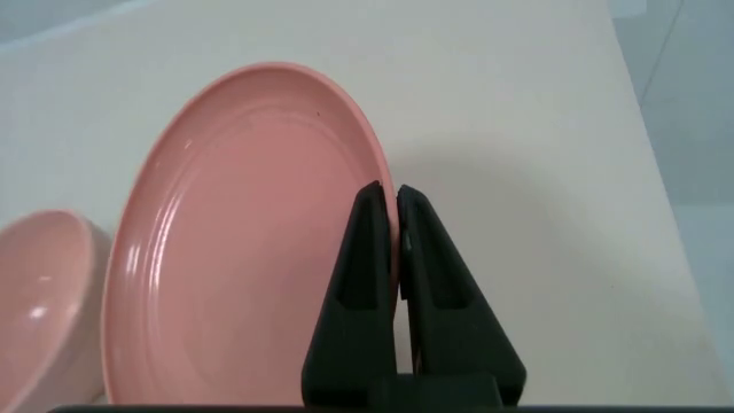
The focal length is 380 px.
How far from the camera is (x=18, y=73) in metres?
0.562

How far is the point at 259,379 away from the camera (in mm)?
144

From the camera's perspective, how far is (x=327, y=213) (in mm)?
150

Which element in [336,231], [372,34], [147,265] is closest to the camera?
[336,231]

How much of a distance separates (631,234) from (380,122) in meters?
0.157

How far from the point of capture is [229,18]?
0.396 metres

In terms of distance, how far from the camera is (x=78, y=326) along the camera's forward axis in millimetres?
199

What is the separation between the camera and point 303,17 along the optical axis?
346 mm

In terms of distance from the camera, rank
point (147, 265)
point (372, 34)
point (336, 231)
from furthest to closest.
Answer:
point (372, 34) → point (147, 265) → point (336, 231)

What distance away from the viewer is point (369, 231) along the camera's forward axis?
3.97 inches

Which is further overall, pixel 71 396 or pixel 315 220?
pixel 71 396

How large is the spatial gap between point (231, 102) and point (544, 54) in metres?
0.190

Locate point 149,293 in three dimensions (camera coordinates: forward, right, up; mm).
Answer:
(185, -106, -43)

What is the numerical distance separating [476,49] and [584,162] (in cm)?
11.0

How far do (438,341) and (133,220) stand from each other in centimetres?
18.1

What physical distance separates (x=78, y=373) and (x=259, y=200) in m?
0.149

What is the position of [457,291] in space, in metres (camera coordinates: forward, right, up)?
(0.085, 0.021, -0.019)

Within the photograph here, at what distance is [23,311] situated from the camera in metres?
0.263

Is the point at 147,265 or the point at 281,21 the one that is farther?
the point at 281,21

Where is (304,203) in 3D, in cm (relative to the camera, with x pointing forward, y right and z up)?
(15.7, -2.5, 0.1)

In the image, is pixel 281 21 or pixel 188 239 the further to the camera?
pixel 281 21

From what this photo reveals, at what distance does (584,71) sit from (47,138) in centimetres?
53.1

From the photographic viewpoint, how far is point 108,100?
0.413 metres
